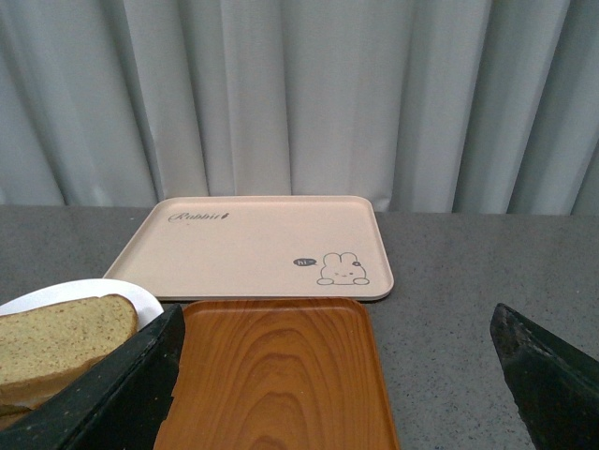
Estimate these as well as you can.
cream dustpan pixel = Not in the image.
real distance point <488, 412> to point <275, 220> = 40.2 centimetres.
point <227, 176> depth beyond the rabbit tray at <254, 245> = 9.1 centimetres.
